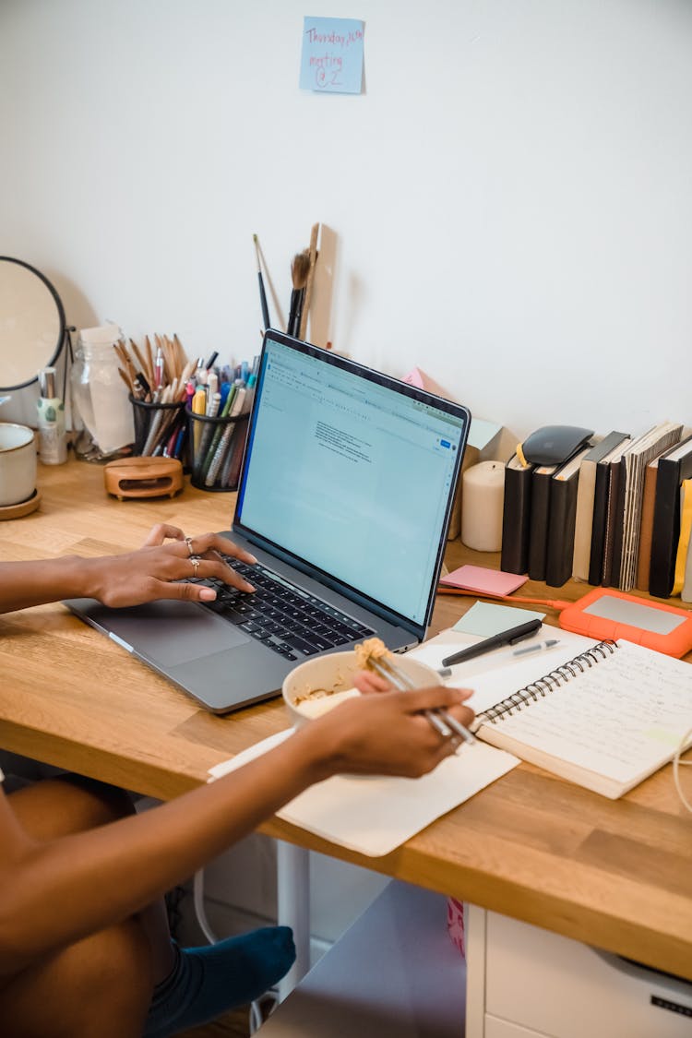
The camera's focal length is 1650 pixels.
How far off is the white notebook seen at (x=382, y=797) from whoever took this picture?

1.34 m

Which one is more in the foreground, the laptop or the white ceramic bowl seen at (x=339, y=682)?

the white ceramic bowl

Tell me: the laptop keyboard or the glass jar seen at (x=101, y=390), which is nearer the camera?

the laptop keyboard

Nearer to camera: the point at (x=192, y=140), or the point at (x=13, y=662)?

the point at (x=13, y=662)

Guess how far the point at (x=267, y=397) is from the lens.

1.71 m

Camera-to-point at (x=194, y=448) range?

1.94 m

